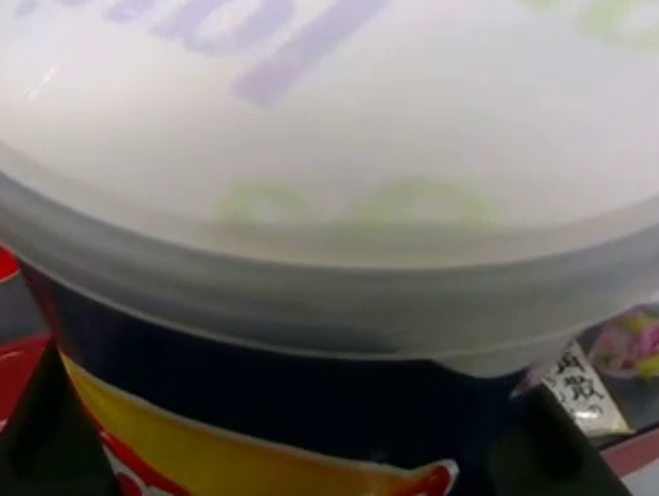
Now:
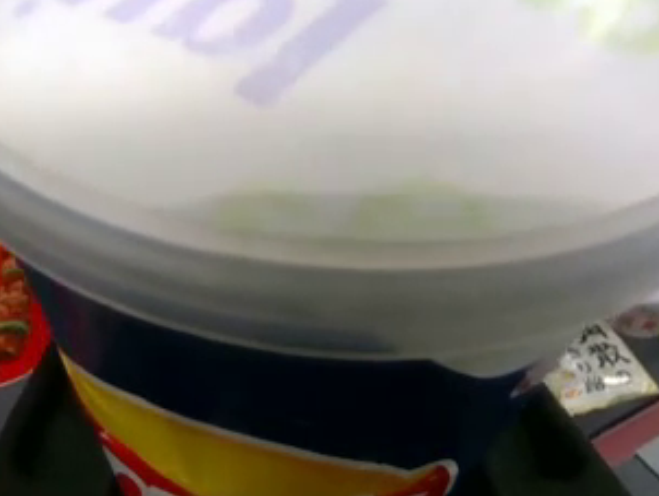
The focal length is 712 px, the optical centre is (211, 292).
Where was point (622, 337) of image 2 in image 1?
[599, 374]
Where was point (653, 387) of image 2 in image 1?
[623, 426]
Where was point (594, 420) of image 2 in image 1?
hidden
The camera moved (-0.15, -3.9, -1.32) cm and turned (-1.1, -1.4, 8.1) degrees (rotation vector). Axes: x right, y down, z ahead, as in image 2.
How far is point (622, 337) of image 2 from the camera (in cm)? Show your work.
Same point in image 1: (599, 374)
Lens distortion: small
Corrected for the turn = (599, 374) rotated by (1.1, 1.4, -8.1) degrees = (628, 304)
Shift in y = 304 - 337 = -33 px
Pixels from centre = 304 - 292 = 12 px
Depth = (focal length × move down - pixels from centre × move ahead) / shift = (712 × (-3.9) - 12 × (-1.32)) / (-33) = (-2776.8 - (-15.84)) / (-33) = -2760.96 / (-33) = 83.7 cm
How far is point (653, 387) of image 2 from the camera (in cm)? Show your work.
Same point in image 1: (623, 426)
Lens distortion: small
Corrected for the turn = (623, 426) rotated by (1.1, 1.4, -8.1) degrees = (659, 353)
Shift in y = 353 - 387 = -34 px
Pixels from centre = 353 - 292 = 61 px
Depth = (focal length × move down - pixels from centre × move ahead) / shift = (712 × (-3.9) - 61 × (-1.32)) / (-34) = (-2776.8 - (-80.52)) / (-34) = -2696.28 / (-34) = 79.3 cm
